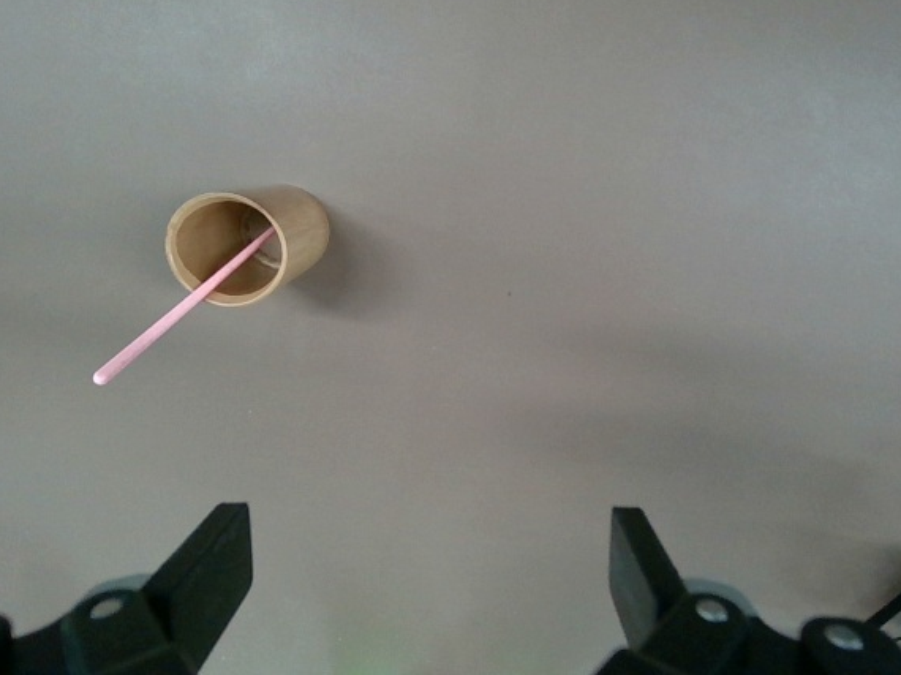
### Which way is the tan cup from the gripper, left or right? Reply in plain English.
From the hand's current position, the tan cup is to the left.

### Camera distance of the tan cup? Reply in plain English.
The photo places the tan cup at a depth of 486 millimetres.

